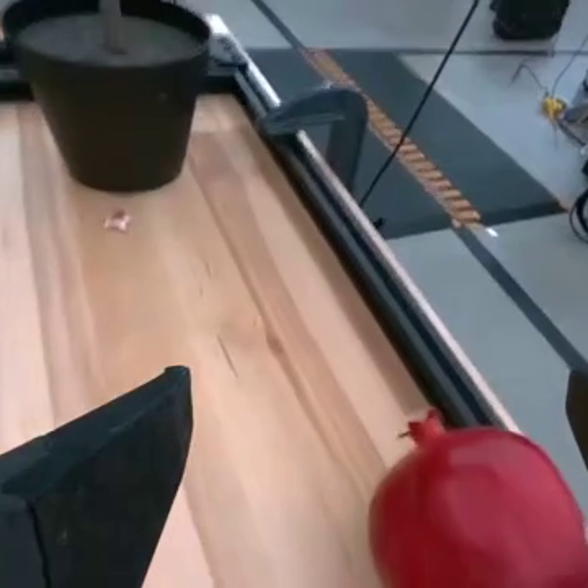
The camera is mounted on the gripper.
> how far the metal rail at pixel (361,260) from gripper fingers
roughly 234 millimeters
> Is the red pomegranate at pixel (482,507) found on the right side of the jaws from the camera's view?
yes
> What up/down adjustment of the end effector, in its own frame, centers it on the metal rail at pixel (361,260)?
41 millimeters down
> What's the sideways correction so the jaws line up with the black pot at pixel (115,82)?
137 millimeters to the left
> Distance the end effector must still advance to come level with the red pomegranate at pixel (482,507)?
roughly 50 millimeters
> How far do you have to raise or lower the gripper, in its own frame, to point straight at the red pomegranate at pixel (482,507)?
76 millimeters down
